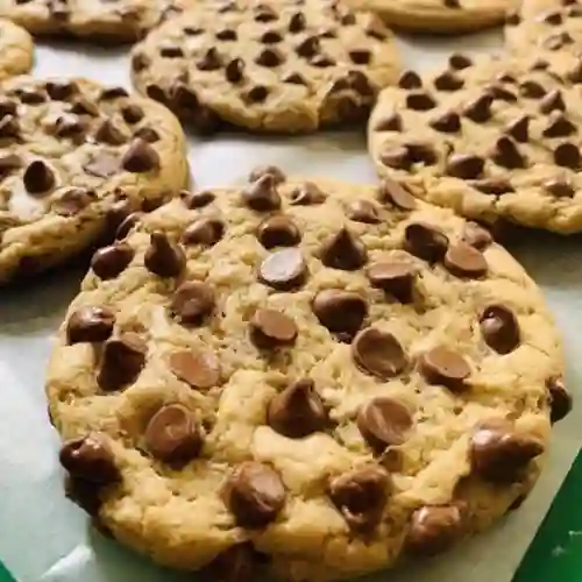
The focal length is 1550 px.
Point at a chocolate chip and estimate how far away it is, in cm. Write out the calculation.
Location: (502, 452)
Edges: (470, 454), (544, 447)
Apparent size = sqrt((544 - 470)^2 + (454 - 447)^2) = 74 px
True size: about 1.3 cm
Depth = focal length * true size / apparent size = 1550 * 1.3 / 74 = 27.2 cm
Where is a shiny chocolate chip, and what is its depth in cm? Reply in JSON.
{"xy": [297, 411], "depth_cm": 27.1}
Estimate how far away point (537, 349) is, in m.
0.292
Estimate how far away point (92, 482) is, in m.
0.264
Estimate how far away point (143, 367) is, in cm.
28.2
